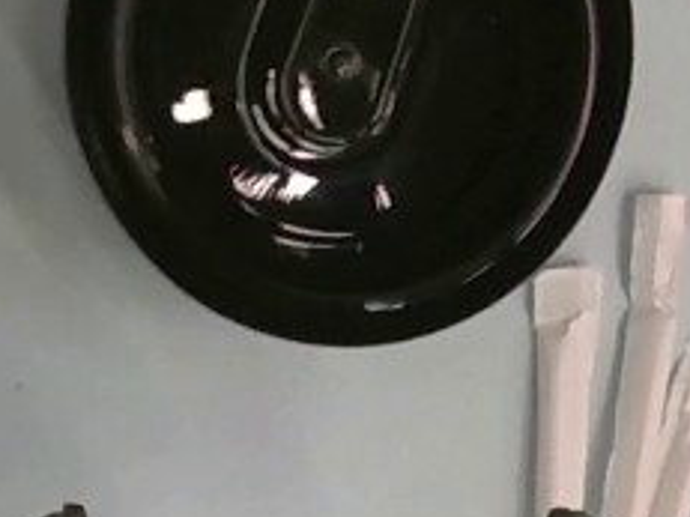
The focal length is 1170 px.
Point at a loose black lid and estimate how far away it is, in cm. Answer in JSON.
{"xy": [347, 34], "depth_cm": 19.2}
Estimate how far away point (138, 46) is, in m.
0.171
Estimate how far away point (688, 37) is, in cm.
23.3
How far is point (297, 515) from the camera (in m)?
0.231
